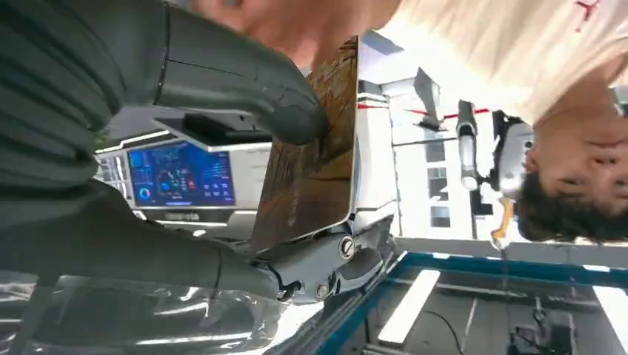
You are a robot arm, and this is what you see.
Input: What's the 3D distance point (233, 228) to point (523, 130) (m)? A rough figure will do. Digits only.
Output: 6.14
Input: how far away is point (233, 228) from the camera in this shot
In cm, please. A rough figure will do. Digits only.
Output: 686
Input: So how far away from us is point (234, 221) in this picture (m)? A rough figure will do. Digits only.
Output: 6.88
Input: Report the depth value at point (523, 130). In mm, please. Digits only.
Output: 1519
